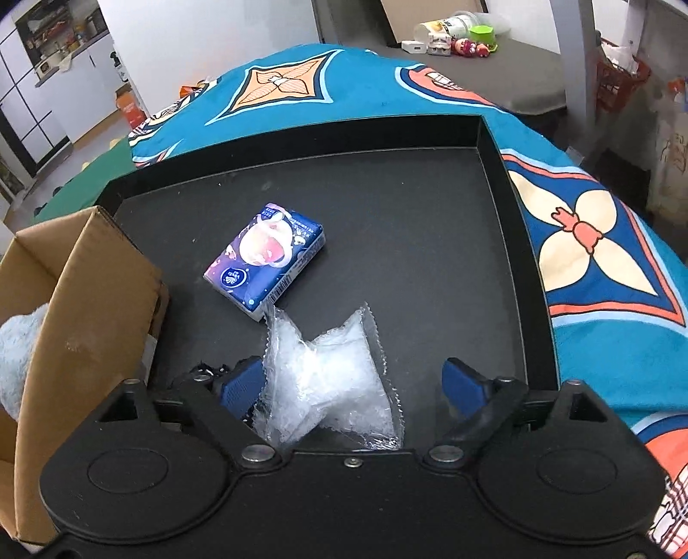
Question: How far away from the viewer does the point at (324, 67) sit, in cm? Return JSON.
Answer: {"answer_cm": 39.7}

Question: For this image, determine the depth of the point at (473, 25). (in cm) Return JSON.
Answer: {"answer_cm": 47.9}

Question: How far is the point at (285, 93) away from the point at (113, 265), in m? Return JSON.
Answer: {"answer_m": 0.341}

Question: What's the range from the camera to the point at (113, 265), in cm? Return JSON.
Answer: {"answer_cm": 14.9}

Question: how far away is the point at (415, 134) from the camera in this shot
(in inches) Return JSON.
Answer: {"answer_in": 9.6}

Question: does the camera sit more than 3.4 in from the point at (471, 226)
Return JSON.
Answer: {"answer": true}

